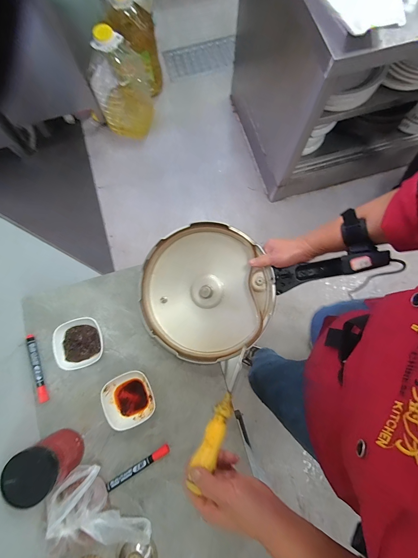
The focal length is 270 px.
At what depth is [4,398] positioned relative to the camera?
0.56 meters

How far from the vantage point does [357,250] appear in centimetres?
43.3

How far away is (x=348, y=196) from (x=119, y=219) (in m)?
1.31

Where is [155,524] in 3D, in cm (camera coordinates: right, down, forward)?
(-10.2, 47.1, 51.5)

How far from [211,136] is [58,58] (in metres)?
0.83

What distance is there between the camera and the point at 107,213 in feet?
4.84

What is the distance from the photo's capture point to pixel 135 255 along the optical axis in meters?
1.40

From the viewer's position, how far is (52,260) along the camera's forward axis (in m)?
0.78

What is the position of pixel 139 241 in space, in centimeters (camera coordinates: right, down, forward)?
(-37.4, -20.2, 143.4)

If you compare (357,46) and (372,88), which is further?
(372,88)

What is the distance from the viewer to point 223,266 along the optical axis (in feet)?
1.91

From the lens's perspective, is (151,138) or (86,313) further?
(151,138)

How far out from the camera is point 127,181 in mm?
1514

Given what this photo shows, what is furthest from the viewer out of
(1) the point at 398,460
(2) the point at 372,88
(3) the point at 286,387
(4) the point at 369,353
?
(2) the point at 372,88

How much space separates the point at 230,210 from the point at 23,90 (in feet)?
3.94

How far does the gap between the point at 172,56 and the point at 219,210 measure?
1074 millimetres

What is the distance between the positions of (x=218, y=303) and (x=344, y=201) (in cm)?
134.4

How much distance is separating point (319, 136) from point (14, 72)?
145.6cm

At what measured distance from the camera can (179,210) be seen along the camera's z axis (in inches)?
58.25

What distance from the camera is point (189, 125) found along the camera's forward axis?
1.65 metres

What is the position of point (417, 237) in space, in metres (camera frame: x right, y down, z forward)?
(0.277, -0.055, 0.357)

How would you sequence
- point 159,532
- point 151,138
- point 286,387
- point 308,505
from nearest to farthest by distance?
point 159,532
point 286,387
point 308,505
point 151,138

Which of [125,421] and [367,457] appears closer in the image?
[367,457]
